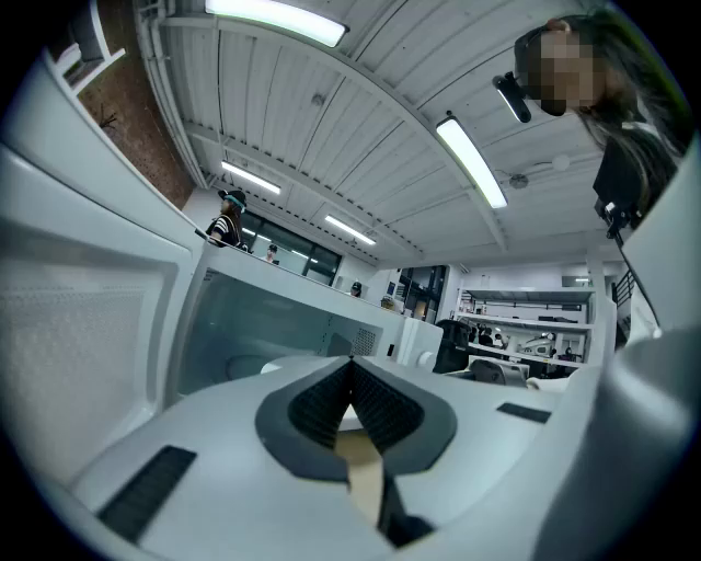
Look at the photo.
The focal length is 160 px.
Input: Depth of pixel column 202, row 271 from the viewer? Give it in feet.
Output: Estimated at 0.5 ft.
Input: Relative to pixel column 491, row 174, how far back does pixel column 277, row 162 sit? Give it in feet.
Output: Depth difference is 4.0 ft.
Input: Need depth of pixel column 275, row 379 from the camera. Give it in feet.
Output: It's roughly 0.2 ft from the lens.
Input: the camera and pixel column 474, row 256 more than 20 ft apart?
Output: Nope
